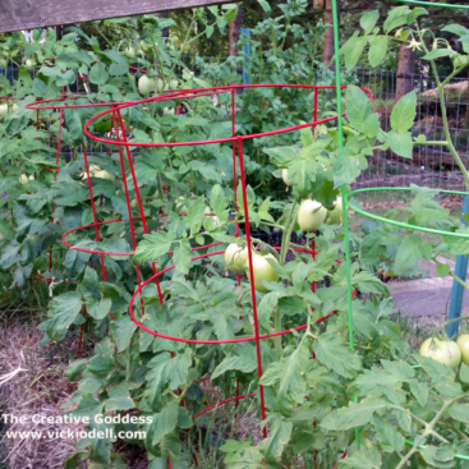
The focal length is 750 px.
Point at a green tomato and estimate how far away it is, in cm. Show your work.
Position in the image: (441, 352)
Opposite edges: (421, 345), (460, 358)
Size in the image = sqrt((460 - 421)^2 + (358 - 345)^2) = 41 px
True size ≈ 5.1 cm
Distance from the camera = focal length * true size / size in the image = 750 * 5.1 / 41 = 93.3 cm
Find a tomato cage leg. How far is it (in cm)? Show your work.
Position in the image: (253, 284)
Opposite edges: (238, 138), (266, 437)
Size in the image = sqrt((266 - 238)^2 + (437 - 138)^2) = 300 px
True size ≈ 38.8 cm
Distance from the camera = focal length * true size / size in the image = 750 * 38.8 / 300 = 97.0 cm
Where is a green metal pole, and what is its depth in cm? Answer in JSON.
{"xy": [343, 188], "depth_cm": 92.9}
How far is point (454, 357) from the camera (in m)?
0.930
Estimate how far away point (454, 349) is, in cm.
93.4
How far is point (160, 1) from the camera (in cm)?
142.7
